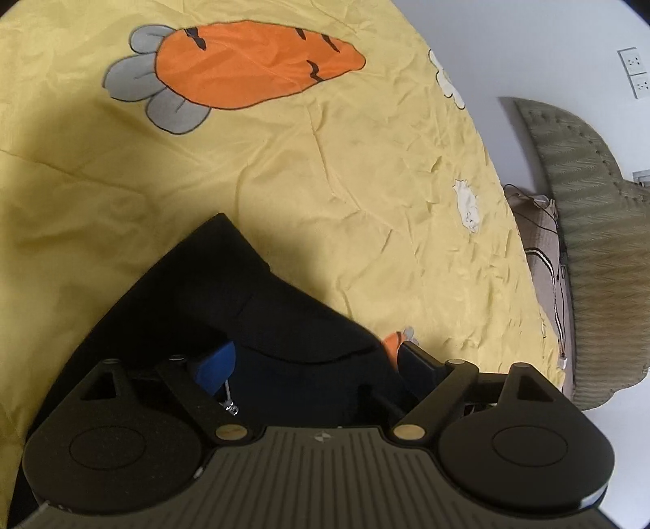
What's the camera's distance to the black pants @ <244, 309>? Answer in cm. 16.1 cm.
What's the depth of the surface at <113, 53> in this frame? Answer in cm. 11.2 cm.
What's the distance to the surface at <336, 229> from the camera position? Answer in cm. 21.0 cm.
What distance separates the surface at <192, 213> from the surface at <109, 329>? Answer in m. 0.074 m.
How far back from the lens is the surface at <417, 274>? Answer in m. 0.265 m.
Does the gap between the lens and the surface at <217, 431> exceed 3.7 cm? Yep.
